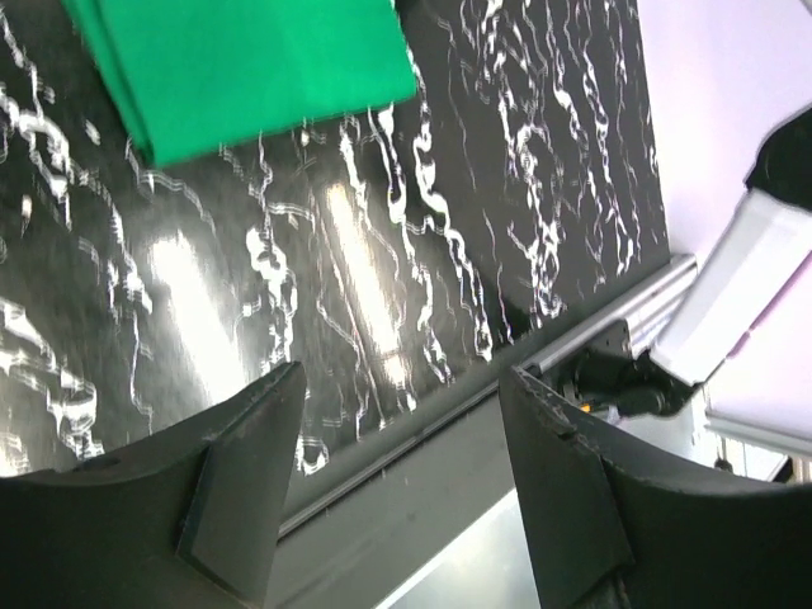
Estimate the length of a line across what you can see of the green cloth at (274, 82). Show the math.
True span ≈ 22.1 cm
Opposite edges: (104, 82), (414, 82)
Span in the image = 414 − 104 = 310 px
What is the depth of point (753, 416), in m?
0.801
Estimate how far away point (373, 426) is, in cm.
45.0
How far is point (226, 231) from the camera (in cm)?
35.9
